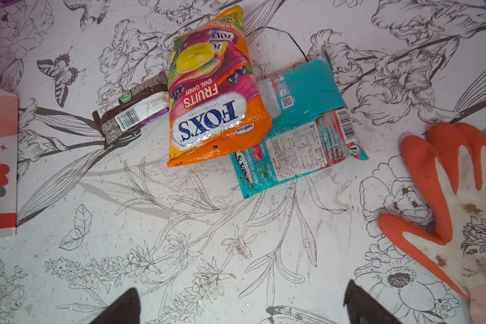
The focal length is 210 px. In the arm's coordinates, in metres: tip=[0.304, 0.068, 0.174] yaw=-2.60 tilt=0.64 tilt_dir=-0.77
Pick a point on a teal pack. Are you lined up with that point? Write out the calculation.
Teal pack: at (302, 129)
Spot straight below the gripper: (265, 245)
Error right in the image ~ 0.046 m
Error up in the image ~ 0.124 m
Image right, in the arm's axes = (cos(yaw), sin(yaw)) = (cos(-2.60), sin(-2.60)) = (-0.857, -0.516)
Image up, in the arm's axes = (-sin(yaw), cos(yaw)) = (0.516, -0.857)
Move = error right * image right + error up * image up = 0.046 * (-0.857, -0.516) + 0.124 * (0.516, -0.857) = (0.025, -0.130) m
Target = tip + move = (0.304, 0.068) + (0.025, -0.130) = (0.329, -0.062) m
Distance to move = sqrt(0.025**2 + (-0.130)**2) = 0.132 m
Lined up (within 0.02 m)? 0.132 >= 0.02, so no
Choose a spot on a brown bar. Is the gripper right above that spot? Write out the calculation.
Brown bar: at (131, 112)
Spot straight below the gripper: (265, 245)
Error right in the image ~ -0.177 m
Error up in the image ~ 0.164 m
Image right, in the arm's axes = (cos(yaw), sin(yaw)) = (cos(-2.60), sin(-2.60)) = (-0.857, -0.516)
Image up, in the arm's axes = (-sin(yaw), cos(yaw)) = (0.516, -0.857)
Move = error right * image right + error up * image up = -0.177 * (-0.857, -0.516) + 0.164 * (0.516, -0.857) = (0.236, -0.049) m
Target = tip + move = (0.304, 0.068) + (0.236, -0.049) = (0.540, 0.019) m
Distance to move = sqrt(0.236**2 + (-0.049)**2) = 0.241 m
Lined up (within 0.02 m)? 0.241 >= 0.02, so no
